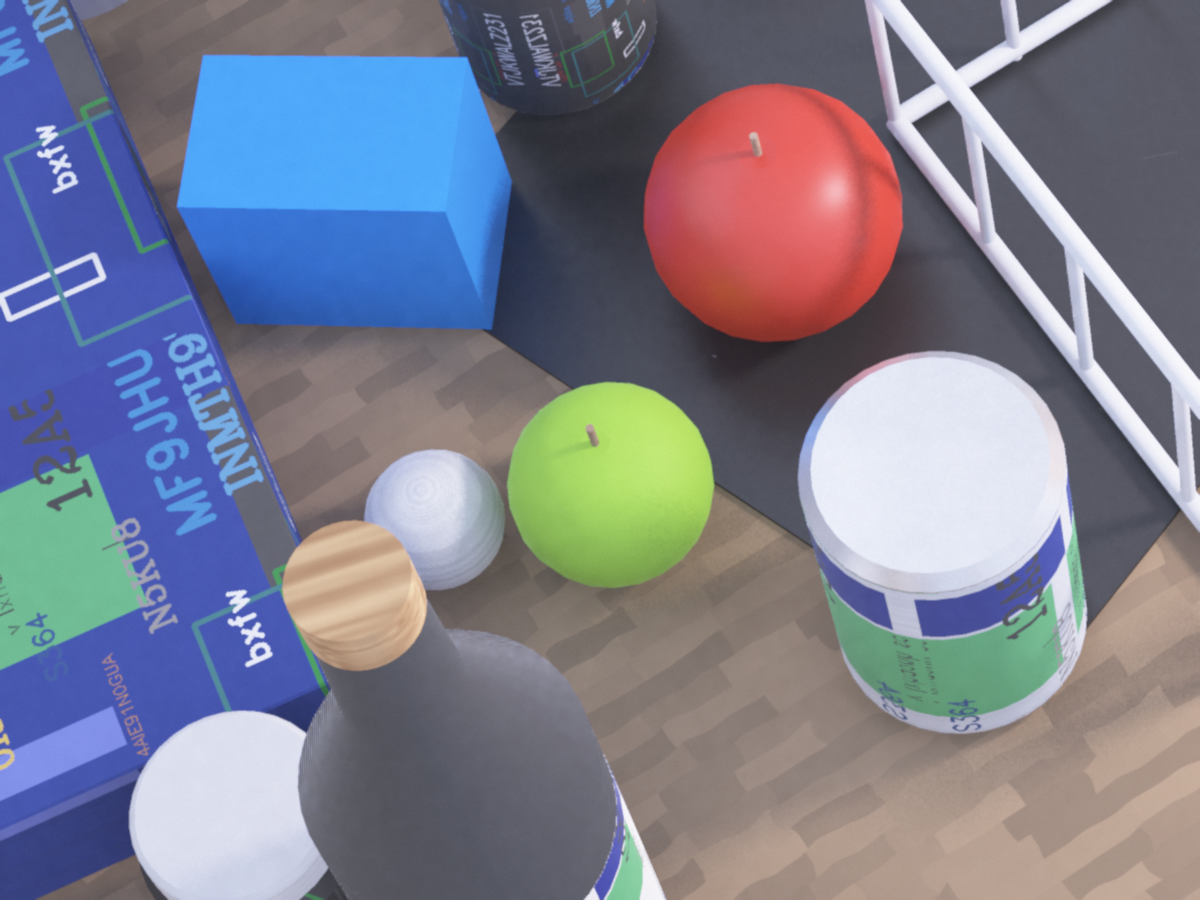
- Roughly how far is the jar at (227, 815) from the block at (346, 191) in the actual scene?
- 0.7 feet
- How far back from the lens is the jar at (227, 815)?
- 3.7 feet
- Please compute the straight-line distance between the ball at (440, 515) and the can at (946, 540).
- 0.6 feet
- What's the camera depth reading for the can at (946, 540)?
- 3.7 feet
- If you stretched a string from the point at (1122, 10) straight to the point at (45, 655), how long would it be?
- 1.3 feet
- How far off is the block at (346, 191) from whoever took this picture?
- 4.1 feet
